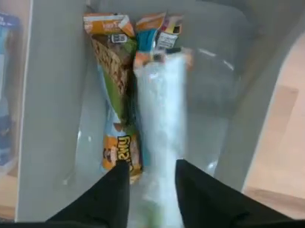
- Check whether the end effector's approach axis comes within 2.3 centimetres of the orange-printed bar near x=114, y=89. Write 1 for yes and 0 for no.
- 0
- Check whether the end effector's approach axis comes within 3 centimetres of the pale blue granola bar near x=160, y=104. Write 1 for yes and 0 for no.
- 1
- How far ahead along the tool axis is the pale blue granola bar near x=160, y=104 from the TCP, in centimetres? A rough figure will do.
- 7 centimetres.
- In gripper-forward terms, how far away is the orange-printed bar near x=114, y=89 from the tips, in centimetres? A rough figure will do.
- 8 centimetres.
